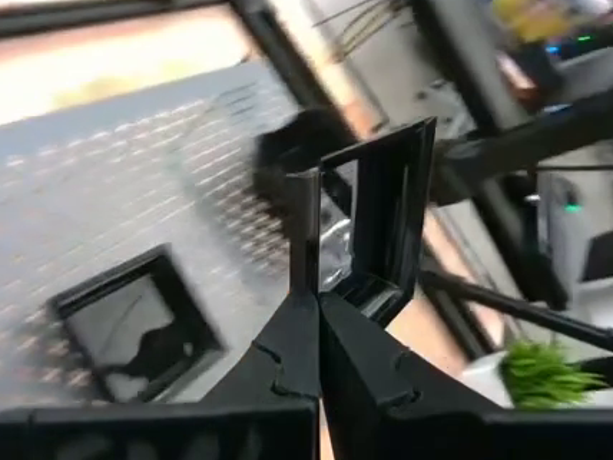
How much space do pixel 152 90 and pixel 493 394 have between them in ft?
2.009

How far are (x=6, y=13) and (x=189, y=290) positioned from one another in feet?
1.087

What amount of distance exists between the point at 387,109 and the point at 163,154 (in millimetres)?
2821

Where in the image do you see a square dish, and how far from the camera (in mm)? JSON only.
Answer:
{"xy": [375, 225], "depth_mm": 148}

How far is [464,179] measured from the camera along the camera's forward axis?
0.615m

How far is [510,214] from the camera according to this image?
964 millimetres

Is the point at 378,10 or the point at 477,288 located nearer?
the point at 477,288

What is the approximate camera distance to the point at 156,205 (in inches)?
9.89

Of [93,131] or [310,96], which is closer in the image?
[93,131]

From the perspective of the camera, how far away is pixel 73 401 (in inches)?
7.24

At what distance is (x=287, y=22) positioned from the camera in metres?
0.721

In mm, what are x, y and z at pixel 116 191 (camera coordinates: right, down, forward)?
(-99, -20, 236)

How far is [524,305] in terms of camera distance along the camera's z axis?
2.223ft

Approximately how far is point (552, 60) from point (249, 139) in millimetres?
973

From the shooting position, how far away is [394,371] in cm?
6.8

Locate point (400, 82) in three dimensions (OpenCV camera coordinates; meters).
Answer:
(0.634, -1.007, 3.199)

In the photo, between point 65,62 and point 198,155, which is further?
point 65,62

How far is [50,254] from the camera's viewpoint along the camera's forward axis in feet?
0.655
